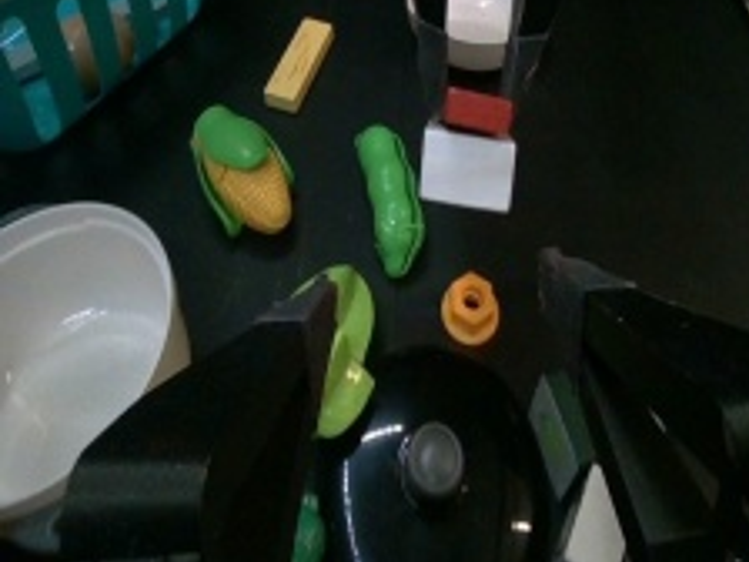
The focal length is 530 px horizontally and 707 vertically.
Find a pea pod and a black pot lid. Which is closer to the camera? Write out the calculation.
Pea pod: at (389, 202), depth ≈ 31.9 cm
Black pot lid: at (419, 459), depth ≈ 23.8 cm
Compare the depths: 23.8 < 31.9
Closer: black pot lid
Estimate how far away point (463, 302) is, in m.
0.305
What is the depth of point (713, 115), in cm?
41.9
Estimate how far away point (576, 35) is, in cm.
46.1
